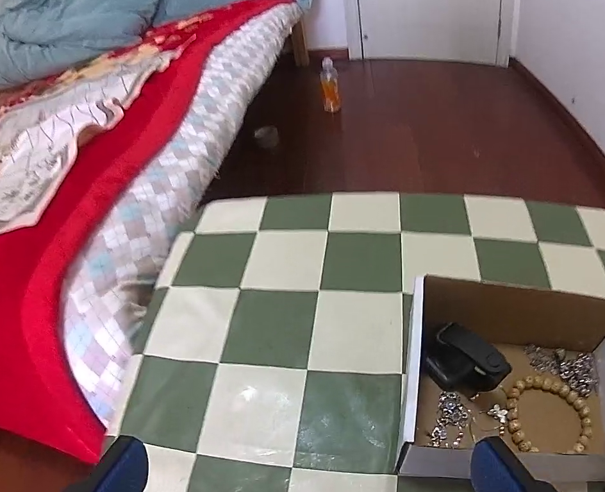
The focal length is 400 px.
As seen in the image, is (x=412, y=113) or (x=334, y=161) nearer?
(x=334, y=161)

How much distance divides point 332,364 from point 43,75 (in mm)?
1861

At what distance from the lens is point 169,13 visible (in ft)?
5.257

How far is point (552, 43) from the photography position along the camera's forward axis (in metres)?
1.436

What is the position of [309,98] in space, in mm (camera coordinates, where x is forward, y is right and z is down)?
(1759, 32, -698)

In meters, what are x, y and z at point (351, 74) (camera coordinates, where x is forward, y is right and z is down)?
(1.947, 0.251, -0.922)

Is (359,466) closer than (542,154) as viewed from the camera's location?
Yes

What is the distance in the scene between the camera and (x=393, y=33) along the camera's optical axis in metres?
2.002

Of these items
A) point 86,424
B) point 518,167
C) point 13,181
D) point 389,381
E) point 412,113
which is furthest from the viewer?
point 412,113

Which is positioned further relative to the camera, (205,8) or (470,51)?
(470,51)

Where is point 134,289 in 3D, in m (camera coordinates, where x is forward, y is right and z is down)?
(0.418, -0.191, 0.044)

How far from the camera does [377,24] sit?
6.478 feet

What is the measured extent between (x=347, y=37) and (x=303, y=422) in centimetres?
226.2

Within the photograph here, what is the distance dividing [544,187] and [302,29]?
1.532m

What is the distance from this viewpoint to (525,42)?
1733 millimetres

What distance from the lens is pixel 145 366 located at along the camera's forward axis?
12.74 inches

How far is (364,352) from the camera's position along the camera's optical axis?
30.8 centimetres

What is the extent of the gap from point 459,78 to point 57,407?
214.2 centimetres

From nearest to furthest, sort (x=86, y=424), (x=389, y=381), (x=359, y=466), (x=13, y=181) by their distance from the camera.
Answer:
(x=359, y=466) < (x=389, y=381) < (x=86, y=424) < (x=13, y=181)

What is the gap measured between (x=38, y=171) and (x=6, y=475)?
738mm

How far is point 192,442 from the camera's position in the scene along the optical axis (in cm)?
26.8

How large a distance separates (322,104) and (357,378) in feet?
5.213

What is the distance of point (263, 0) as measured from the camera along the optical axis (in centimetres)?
143.9
